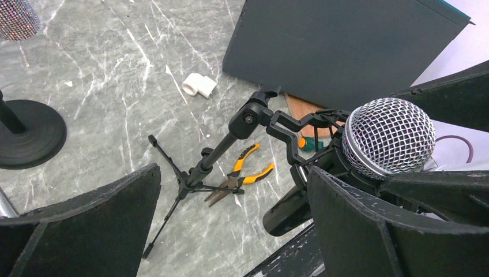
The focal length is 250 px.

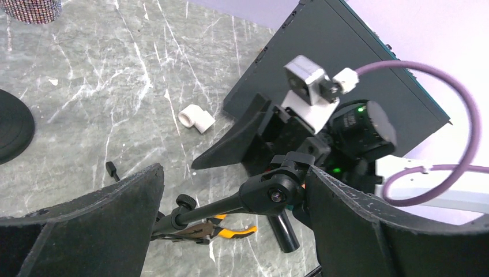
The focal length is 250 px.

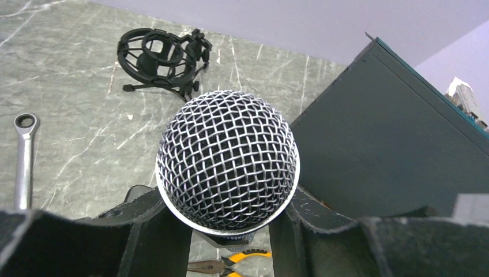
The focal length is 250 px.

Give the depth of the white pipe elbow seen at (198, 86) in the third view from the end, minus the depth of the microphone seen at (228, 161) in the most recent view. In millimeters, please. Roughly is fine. 416
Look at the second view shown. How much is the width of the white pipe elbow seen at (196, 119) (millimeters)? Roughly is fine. 42
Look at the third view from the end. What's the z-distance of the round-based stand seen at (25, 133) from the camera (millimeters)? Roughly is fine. 362
